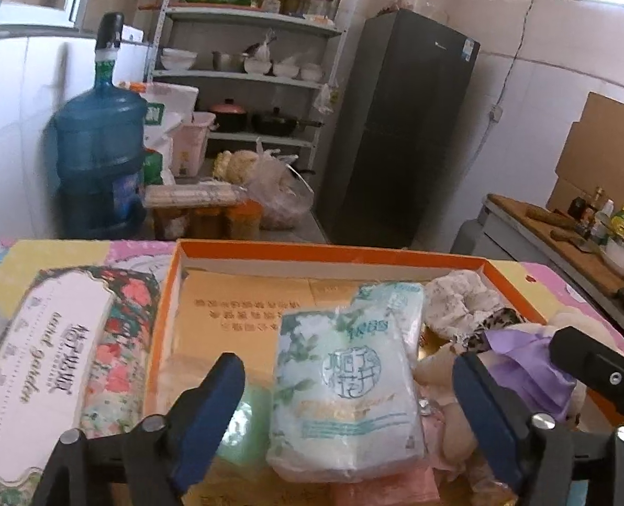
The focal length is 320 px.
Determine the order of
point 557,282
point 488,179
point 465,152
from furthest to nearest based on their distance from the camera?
point 465,152 > point 488,179 > point 557,282

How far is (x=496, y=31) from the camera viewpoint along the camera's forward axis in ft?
4.696

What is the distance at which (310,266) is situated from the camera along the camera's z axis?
26.1 cm

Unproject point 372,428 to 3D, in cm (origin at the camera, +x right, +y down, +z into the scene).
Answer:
(2.0, 6.1, 9.9)

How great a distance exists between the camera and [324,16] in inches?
58.14

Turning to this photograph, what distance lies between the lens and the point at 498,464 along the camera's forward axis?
0.062m

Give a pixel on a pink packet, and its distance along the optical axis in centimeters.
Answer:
(385, 493), 9.5 centimeters

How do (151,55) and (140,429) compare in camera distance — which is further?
(151,55)

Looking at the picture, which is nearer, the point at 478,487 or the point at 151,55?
the point at 478,487

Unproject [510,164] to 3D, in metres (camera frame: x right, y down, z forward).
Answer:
(1.078, -0.508, 1.484)

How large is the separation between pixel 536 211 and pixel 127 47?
1.726 m

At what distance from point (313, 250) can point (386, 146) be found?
1.606m

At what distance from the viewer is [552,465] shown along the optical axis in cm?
4.5

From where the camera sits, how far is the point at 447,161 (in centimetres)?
195.9

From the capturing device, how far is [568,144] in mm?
1094

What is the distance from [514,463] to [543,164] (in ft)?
5.656

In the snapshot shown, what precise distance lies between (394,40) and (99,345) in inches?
68.97

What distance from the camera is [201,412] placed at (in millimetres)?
79
